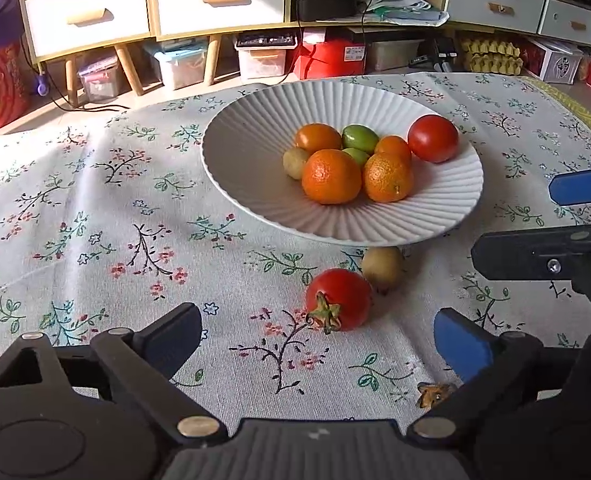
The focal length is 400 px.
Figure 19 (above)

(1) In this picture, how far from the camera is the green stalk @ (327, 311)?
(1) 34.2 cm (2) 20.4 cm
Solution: 2
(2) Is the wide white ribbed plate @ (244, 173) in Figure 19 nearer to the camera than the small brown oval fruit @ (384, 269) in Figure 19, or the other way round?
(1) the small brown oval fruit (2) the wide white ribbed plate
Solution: 1
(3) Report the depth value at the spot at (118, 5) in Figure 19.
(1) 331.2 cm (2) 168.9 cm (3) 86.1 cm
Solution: 3
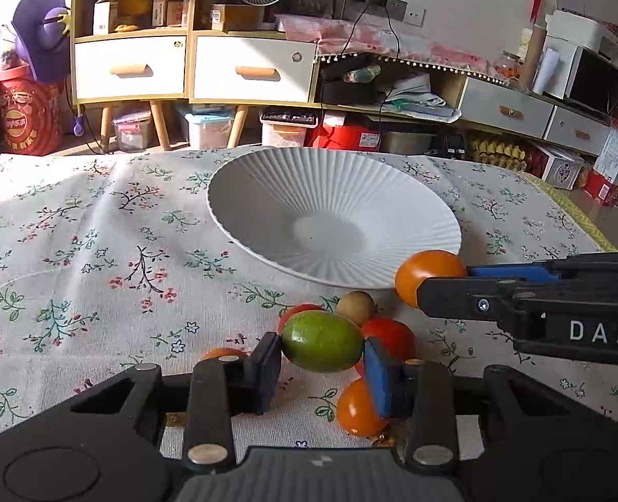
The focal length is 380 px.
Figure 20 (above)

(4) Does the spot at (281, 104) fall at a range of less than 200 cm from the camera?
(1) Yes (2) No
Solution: 1
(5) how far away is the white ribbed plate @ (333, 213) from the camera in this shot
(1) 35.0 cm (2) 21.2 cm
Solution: 1
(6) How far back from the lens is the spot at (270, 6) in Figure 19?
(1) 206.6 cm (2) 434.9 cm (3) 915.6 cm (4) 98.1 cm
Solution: 4
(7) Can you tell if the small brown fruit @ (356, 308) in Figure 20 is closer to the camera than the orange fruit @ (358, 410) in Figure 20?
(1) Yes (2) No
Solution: 2
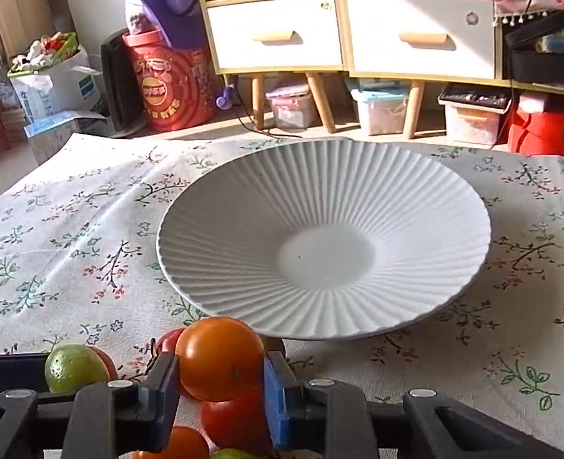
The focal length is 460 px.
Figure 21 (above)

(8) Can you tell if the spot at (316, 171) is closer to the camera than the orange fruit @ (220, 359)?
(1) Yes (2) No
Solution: 2
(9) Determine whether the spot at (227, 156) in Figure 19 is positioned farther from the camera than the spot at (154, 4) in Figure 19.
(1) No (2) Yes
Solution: 1
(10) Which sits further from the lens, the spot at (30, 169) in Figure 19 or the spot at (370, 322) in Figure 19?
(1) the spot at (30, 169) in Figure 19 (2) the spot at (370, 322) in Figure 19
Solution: 1
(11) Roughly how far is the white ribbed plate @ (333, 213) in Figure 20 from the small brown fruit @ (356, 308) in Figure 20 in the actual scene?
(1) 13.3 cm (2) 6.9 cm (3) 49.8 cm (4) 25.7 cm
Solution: 1
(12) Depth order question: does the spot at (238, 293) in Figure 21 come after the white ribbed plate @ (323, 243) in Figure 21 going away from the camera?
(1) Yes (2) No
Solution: 2
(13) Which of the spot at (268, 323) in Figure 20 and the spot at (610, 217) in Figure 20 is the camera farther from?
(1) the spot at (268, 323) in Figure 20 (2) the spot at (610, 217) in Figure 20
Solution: 2
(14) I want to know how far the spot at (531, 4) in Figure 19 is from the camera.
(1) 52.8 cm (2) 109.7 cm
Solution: 2
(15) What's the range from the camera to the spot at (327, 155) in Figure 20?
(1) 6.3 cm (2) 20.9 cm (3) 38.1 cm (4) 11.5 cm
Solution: 3
